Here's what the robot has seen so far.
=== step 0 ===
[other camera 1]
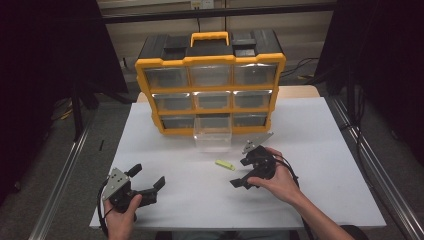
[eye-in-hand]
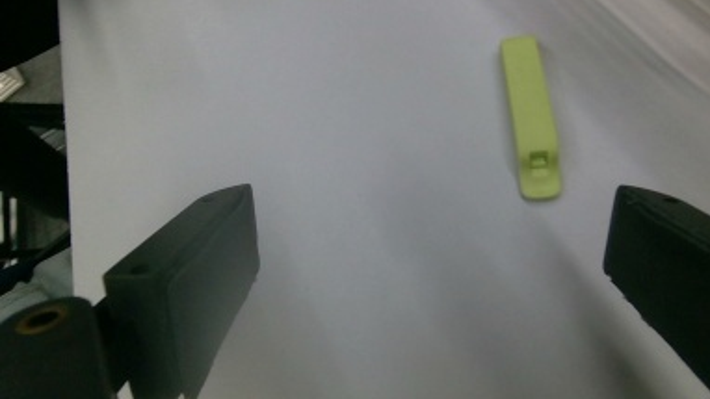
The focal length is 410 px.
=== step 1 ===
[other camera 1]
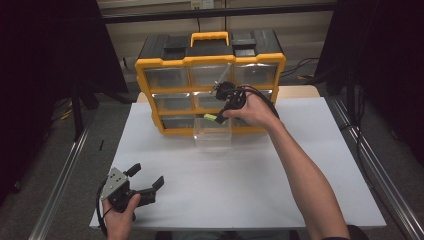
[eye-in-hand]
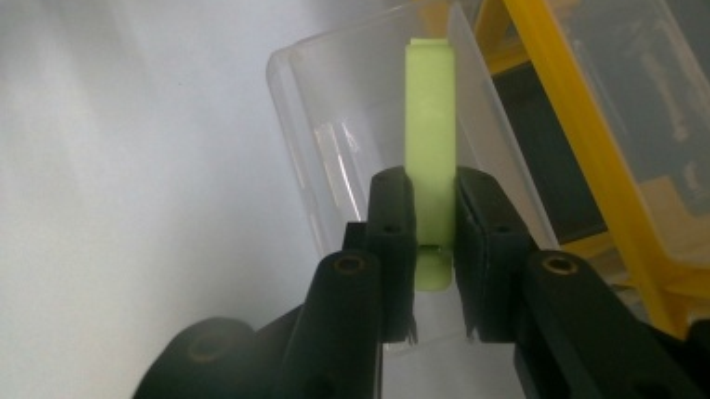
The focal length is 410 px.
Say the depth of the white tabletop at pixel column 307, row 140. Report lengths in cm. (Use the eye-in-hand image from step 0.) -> 17.0 centimetres
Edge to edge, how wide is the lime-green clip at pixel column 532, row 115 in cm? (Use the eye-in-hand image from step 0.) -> 1.4 centimetres
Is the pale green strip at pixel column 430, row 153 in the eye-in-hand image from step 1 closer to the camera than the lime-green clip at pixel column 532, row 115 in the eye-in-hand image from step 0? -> Yes
